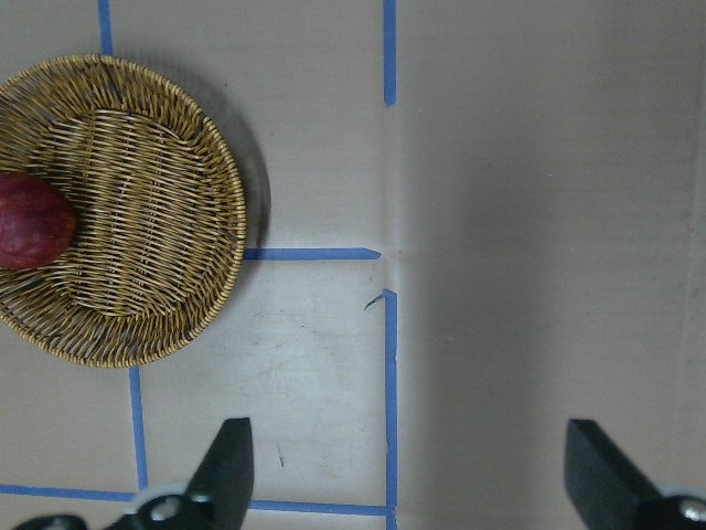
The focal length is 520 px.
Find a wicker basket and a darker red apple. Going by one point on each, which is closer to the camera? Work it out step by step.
Wicker basket: pixel (146, 170), depth ≈ 43.3 cm
Darker red apple: pixel (38, 218), depth ≈ 39.2 cm
Comparison: 39.2 < 43.3
Closer: darker red apple
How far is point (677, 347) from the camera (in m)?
0.427
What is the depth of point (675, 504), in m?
0.106
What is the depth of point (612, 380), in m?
0.438
